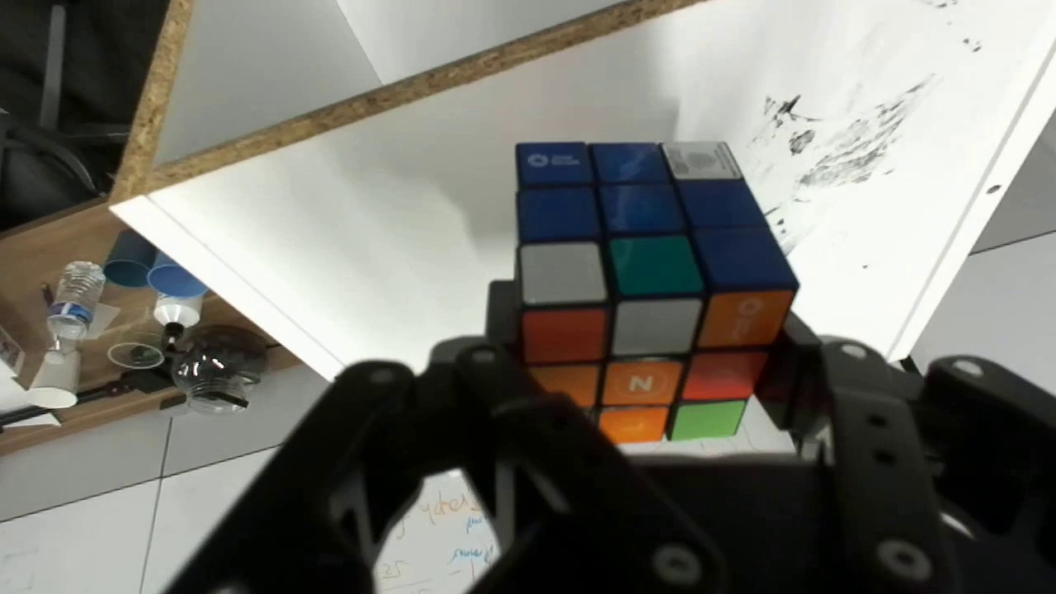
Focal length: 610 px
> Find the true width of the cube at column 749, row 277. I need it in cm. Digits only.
1.9
